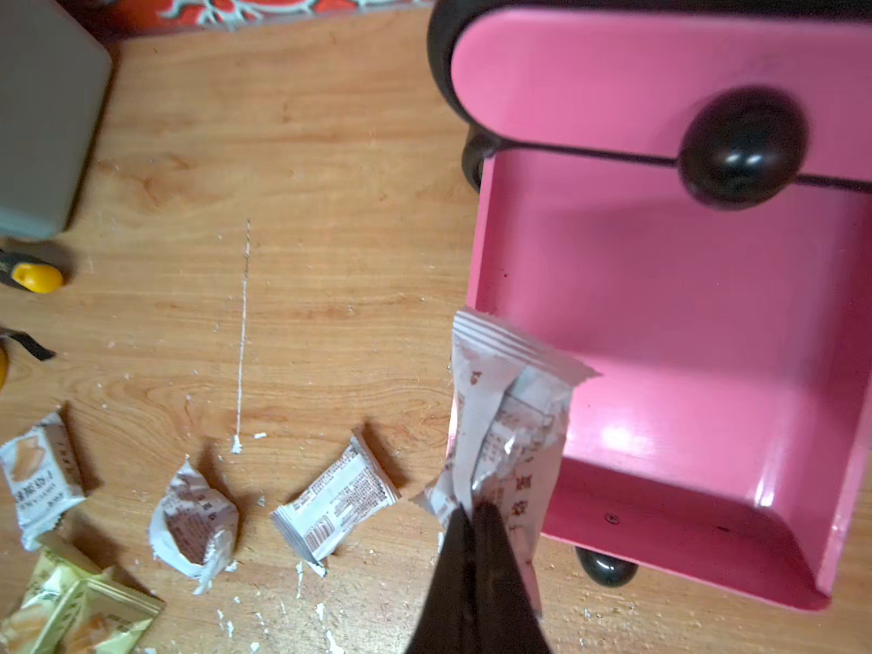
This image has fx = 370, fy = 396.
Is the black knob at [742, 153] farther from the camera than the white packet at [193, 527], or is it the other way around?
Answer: white packet
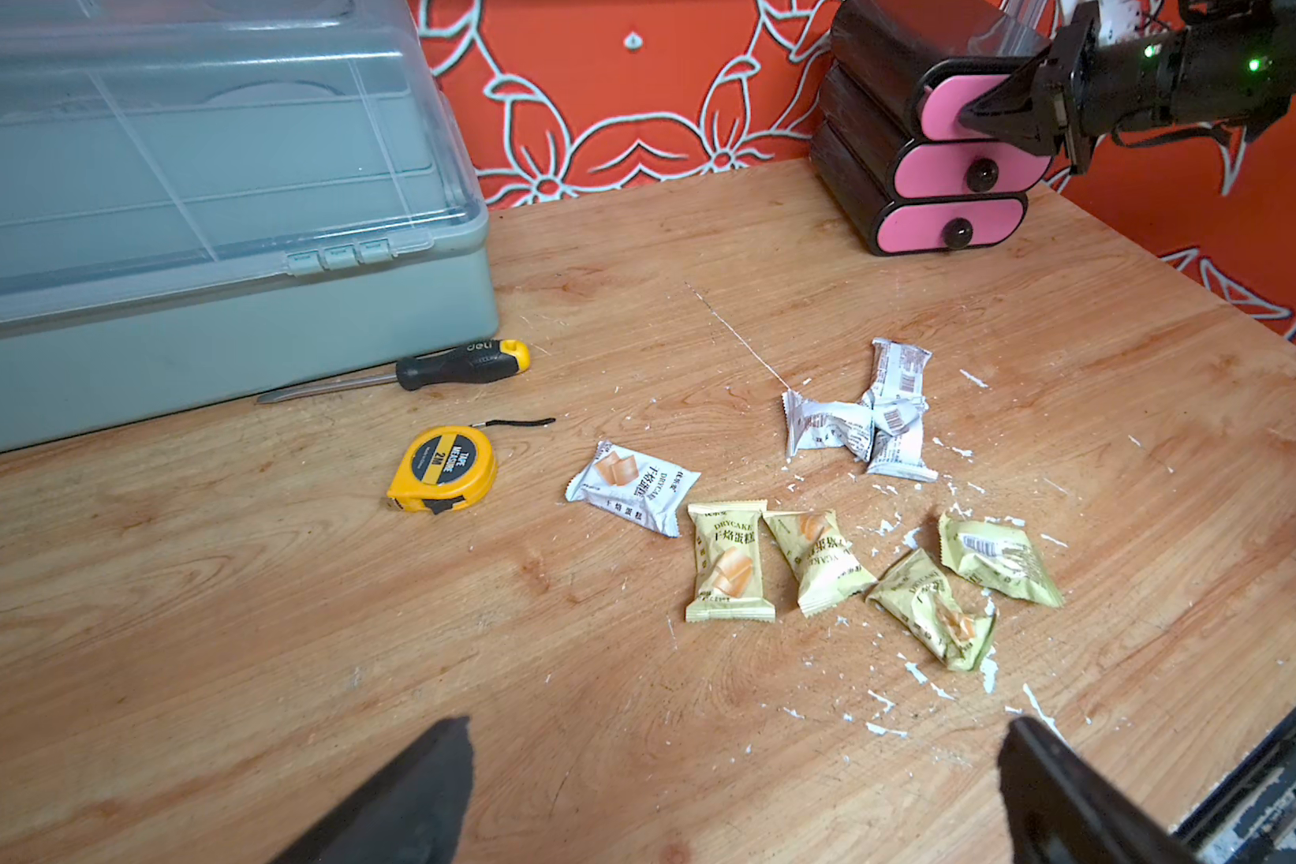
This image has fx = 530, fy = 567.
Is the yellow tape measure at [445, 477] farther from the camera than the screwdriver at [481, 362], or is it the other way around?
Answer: screwdriver
